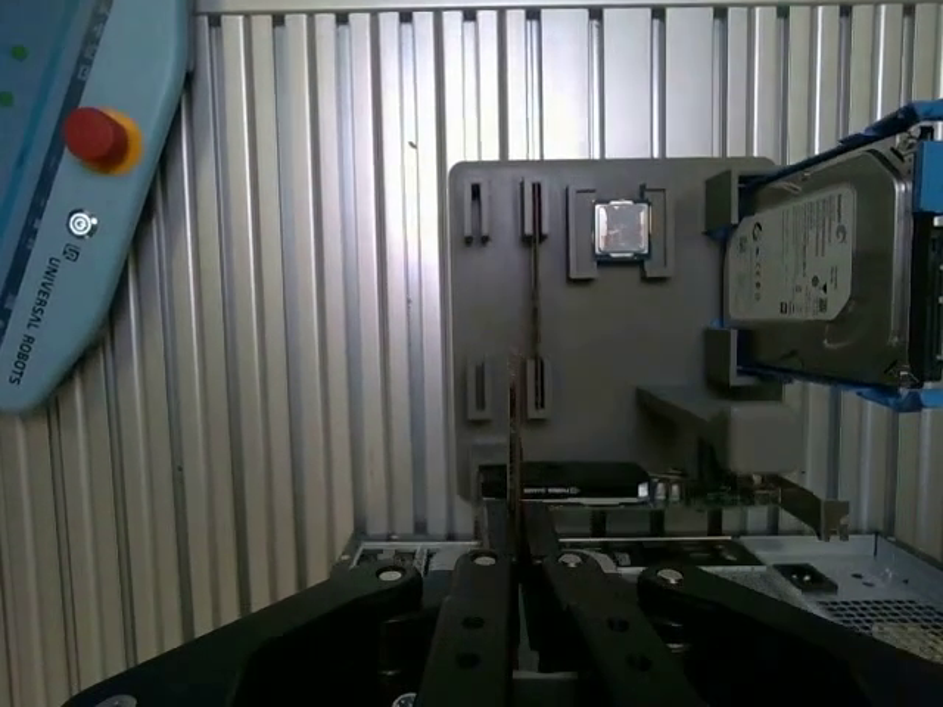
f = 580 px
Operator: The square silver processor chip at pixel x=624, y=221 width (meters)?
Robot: 0.033 m
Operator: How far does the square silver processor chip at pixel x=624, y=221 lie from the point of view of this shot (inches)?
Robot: 13.8 in
